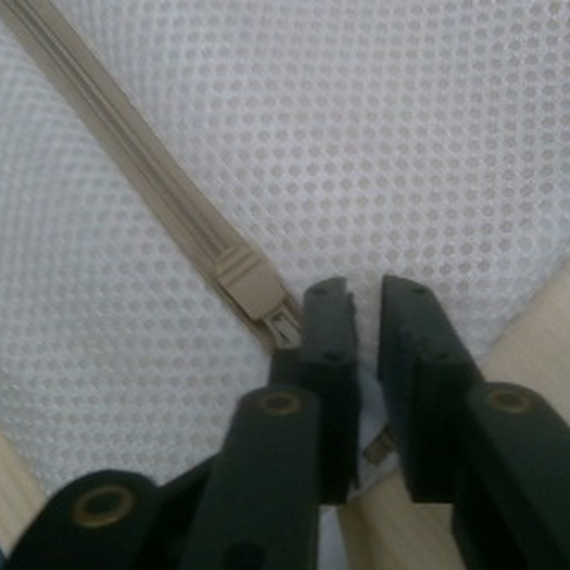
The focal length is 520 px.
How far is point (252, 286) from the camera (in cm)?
10.5
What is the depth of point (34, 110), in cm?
13.5
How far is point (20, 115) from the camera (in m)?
0.136
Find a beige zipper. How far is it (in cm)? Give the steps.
Pixel: (231, 264)
Edge pixels: (132, 184), (170, 152)
Size in pixels = √((170 - 132)² + (184 - 152)²) = 50 px
Physical size ≈ 1.2 cm
Depth = focal length × physical size / size in pixels = 520 × 1.2 / 50 = 12.5 cm
